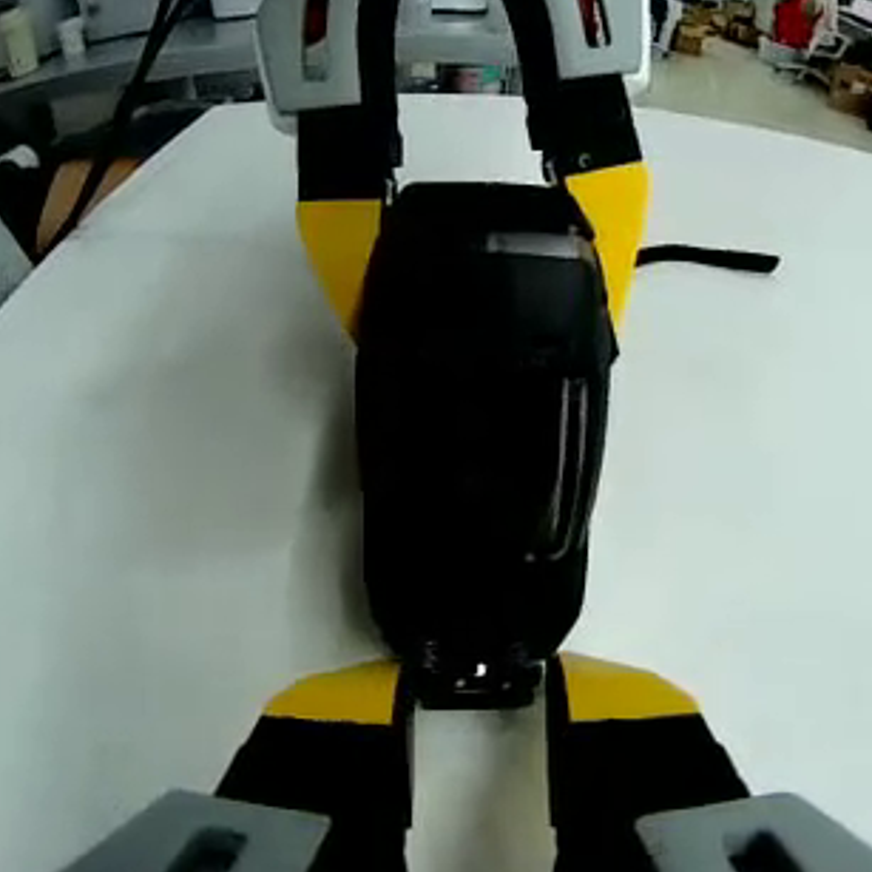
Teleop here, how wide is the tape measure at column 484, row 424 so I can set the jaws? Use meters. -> 0.042 m
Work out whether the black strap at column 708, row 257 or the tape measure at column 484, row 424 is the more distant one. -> the black strap
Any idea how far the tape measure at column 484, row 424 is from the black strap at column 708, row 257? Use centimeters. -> 20.0 cm
